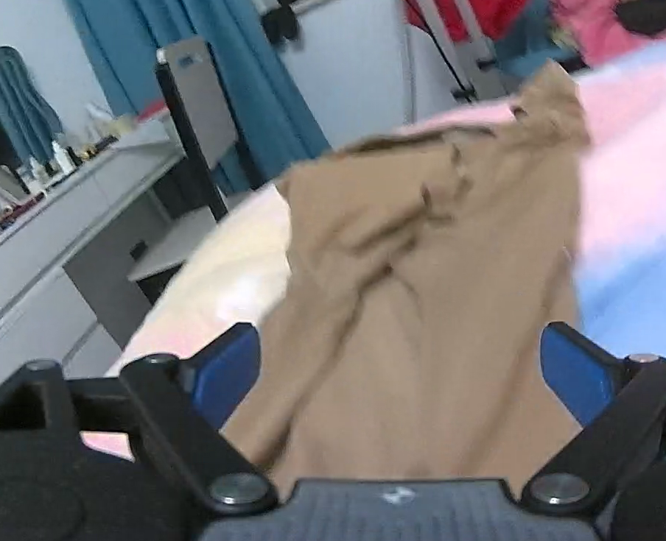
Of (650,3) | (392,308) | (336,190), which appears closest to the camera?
(392,308)

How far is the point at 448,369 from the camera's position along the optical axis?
1.030 feet

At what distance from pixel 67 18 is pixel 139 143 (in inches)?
28.82

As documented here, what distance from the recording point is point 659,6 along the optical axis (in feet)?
2.95

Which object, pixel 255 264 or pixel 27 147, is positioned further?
pixel 27 147

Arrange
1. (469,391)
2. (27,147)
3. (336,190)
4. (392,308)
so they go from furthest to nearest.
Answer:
(27,147)
(336,190)
(392,308)
(469,391)

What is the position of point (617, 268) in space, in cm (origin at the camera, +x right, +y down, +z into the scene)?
(18.8, 0.2, 33.2)

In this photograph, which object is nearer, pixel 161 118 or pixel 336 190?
pixel 336 190

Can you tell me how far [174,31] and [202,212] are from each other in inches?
24.79

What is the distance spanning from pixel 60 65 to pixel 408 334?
1.84 metres

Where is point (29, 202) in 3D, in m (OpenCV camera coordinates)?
(-0.795, -0.152, 1.263)

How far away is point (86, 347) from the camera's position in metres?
1.24

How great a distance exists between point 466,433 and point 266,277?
31.6 centimetres

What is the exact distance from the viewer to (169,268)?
152.2cm

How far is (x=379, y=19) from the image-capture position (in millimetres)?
1550

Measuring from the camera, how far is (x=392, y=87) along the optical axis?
166.0cm

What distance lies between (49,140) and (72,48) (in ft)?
1.33

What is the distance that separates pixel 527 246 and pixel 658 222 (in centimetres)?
9.8

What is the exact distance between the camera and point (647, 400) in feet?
0.24

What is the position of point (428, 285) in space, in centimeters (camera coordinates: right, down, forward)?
(7.1, 1.1, 40.6)

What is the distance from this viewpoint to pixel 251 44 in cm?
162.2

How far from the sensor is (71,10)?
1.73 metres

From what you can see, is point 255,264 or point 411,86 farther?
point 411,86
